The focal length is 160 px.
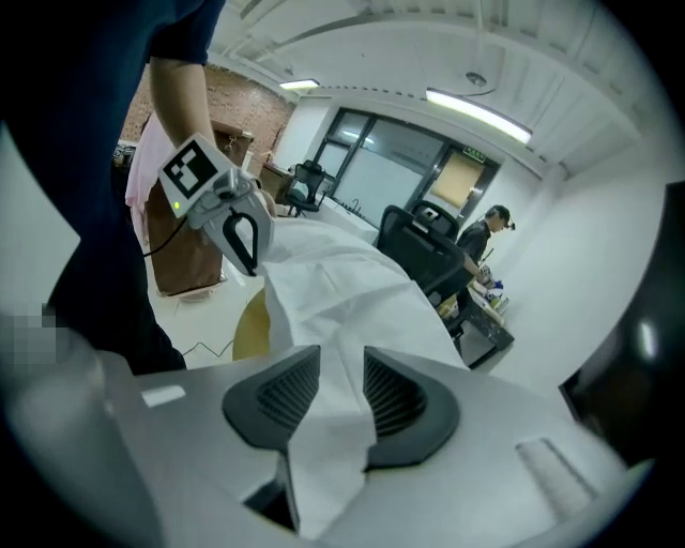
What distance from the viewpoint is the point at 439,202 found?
2399 millimetres

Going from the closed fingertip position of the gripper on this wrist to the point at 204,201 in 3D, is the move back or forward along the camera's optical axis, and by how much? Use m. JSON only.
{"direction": "forward", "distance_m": 0.052}

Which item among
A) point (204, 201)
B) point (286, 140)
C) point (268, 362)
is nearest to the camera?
point (268, 362)

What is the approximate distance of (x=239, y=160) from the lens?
1.891 ft

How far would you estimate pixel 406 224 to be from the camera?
818 millimetres

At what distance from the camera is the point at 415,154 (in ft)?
7.936

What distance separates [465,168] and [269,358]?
331.1 cm

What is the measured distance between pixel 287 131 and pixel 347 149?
1.874m

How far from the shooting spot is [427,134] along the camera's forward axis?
2206 mm

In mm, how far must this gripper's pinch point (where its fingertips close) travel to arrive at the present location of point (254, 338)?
279

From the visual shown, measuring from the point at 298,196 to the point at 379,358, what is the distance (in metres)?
2.506

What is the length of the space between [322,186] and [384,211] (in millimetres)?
3091

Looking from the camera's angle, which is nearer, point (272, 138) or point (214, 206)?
point (214, 206)

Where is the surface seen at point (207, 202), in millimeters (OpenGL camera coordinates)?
(-173, 82, -160)

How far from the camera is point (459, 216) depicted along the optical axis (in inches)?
88.10

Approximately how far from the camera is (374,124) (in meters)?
2.672

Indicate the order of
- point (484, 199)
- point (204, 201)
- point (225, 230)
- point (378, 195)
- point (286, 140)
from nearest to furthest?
point (204, 201) → point (225, 230) → point (484, 199) → point (378, 195) → point (286, 140)

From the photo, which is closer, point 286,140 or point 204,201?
point 204,201

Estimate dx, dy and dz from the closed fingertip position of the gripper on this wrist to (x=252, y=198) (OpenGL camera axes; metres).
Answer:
(-0.116, 0.145, -0.083)

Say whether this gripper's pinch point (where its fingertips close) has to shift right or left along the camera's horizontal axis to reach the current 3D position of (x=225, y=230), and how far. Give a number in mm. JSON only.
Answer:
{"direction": "left", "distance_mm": 158}

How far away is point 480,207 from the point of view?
1.840 meters

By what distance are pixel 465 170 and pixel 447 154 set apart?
409 mm

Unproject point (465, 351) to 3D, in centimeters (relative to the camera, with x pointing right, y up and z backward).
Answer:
(120.4, -83.7, -126.4)

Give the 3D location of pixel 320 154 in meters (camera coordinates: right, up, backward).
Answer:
(-0.552, 2.714, -3.399)

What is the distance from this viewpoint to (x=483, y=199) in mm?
1792

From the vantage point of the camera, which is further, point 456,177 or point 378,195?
point 378,195

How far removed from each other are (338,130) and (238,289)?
3936 mm
